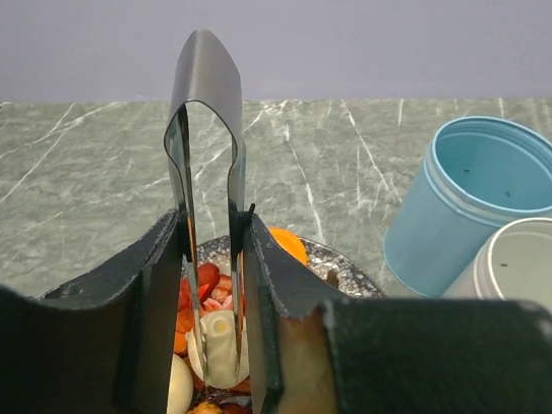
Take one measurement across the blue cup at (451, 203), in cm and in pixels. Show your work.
Actual size ~ 18.0 cm
Edge pixels: (383, 251), (544, 139)
Size in pixels = sqrt((544 - 383)**2 + (251 - 139)**2) = 196 px
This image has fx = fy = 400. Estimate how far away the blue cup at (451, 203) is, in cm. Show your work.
Distance from the camera = focal length * actual size / size in pixels = 400 * 18.0 / 196 = 36.7 cm
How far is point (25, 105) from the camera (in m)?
0.623
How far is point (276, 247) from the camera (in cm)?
10.6
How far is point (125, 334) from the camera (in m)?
0.065
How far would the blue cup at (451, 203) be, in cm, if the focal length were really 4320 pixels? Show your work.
Distance from the camera = focal length * actual size / size in pixels = 4320 * 18.0 / 196 = 396.7 cm
